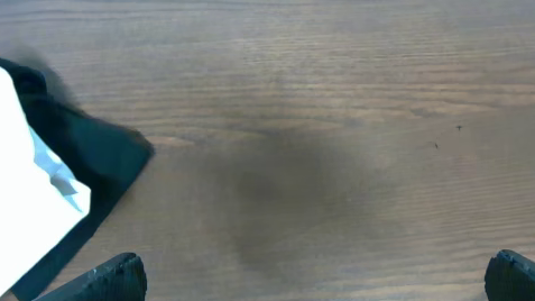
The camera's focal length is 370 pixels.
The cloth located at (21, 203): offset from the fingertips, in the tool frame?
left: 20.4 cm, down: 7.5 cm, forward: 13.3 cm
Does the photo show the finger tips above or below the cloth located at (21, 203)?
below
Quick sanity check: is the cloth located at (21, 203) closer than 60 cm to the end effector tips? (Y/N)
Y
